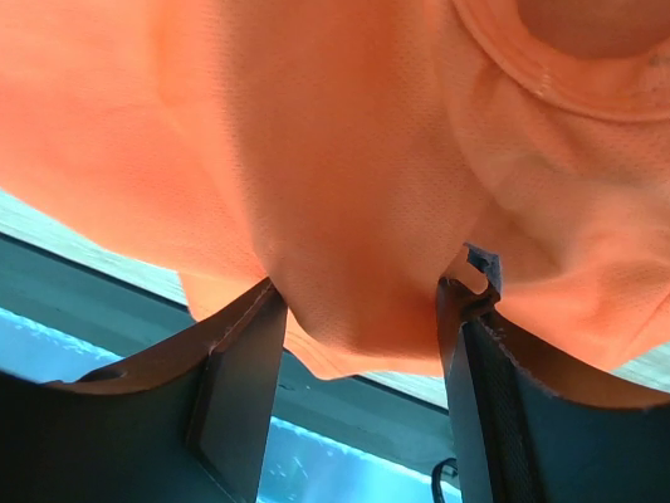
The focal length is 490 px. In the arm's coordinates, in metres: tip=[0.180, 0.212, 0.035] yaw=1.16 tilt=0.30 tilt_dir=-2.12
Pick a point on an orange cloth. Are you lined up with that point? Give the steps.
Orange cloth: at (318, 108)
Where the gripper would land: (359, 287)
Error right in the picture ≈ -0.011 m
Error up in the picture ≈ 0.057 m
Picture right, in the arm's axes = (cos(yaw), sin(yaw)) = (cos(1.16), sin(1.16)) = (0.399, 0.917)
Picture up, in the arm's axes = (-sin(yaw), cos(yaw)) = (-0.917, 0.399)
Move = error right × picture right + error up × picture up = -0.011 × (0.399, 0.917) + 0.057 × (-0.917, 0.399) = (-0.057, 0.013) m
Goal = tip + move = (0.180, 0.212) + (-0.057, 0.013) = (0.123, 0.225) m
Distance to move = √((-0.057)² + 0.013²) = 0.058 m
Lined up (within 0.02 m)? 0.058 ≥ 0.02, so no
